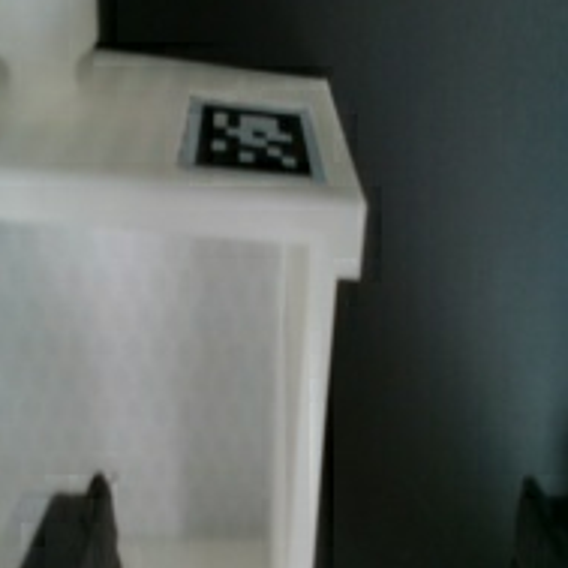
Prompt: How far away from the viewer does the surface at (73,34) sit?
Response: Its depth is about 83 mm.

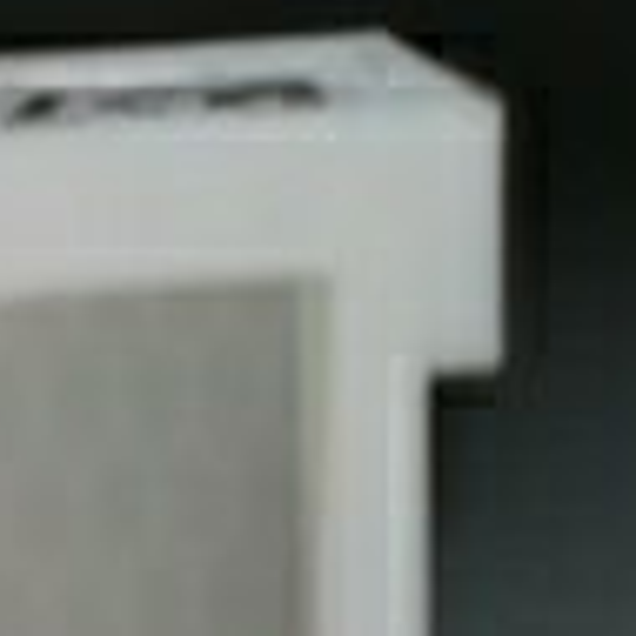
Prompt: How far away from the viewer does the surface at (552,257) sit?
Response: Its depth is about 103 mm.

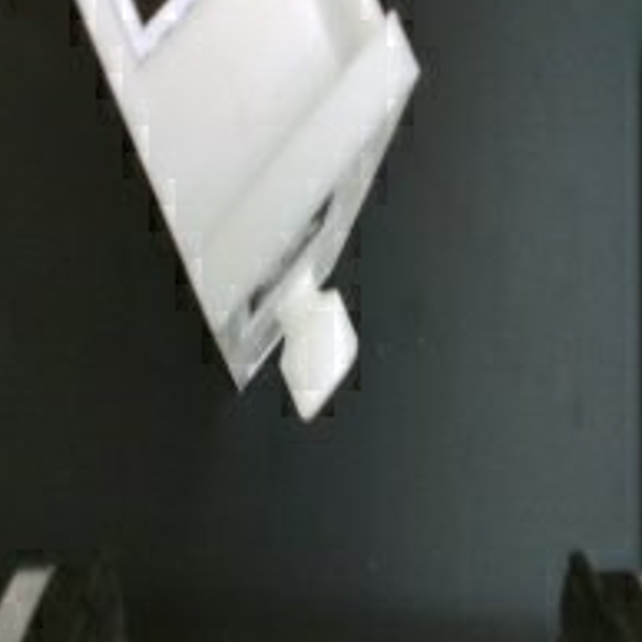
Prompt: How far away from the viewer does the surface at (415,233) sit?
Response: Its depth is about 204 mm.

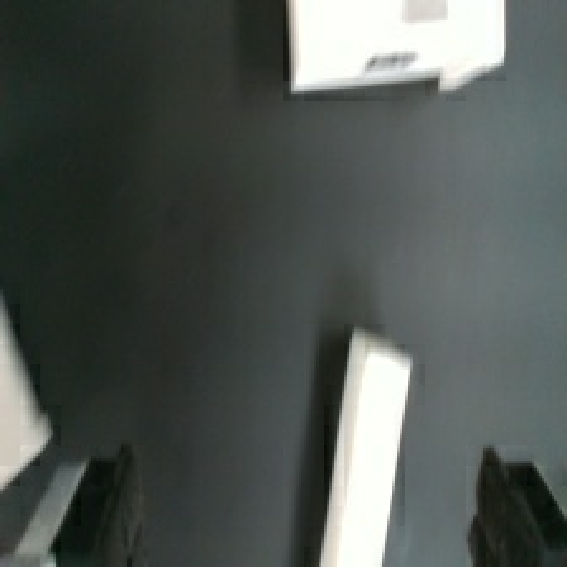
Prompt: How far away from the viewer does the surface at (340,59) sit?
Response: Its depth is about 154 mm.

